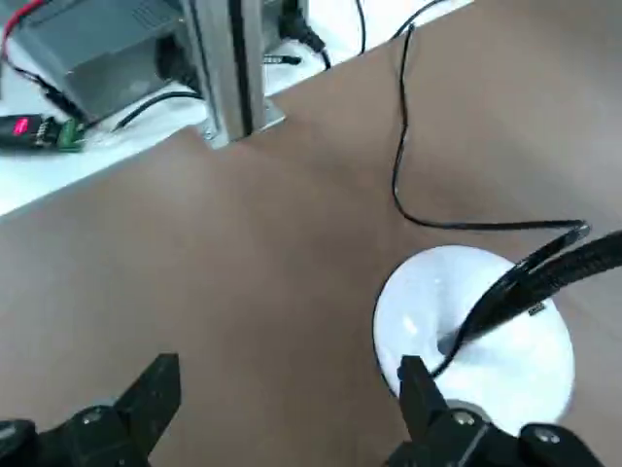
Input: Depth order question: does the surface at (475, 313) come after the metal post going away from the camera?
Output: no
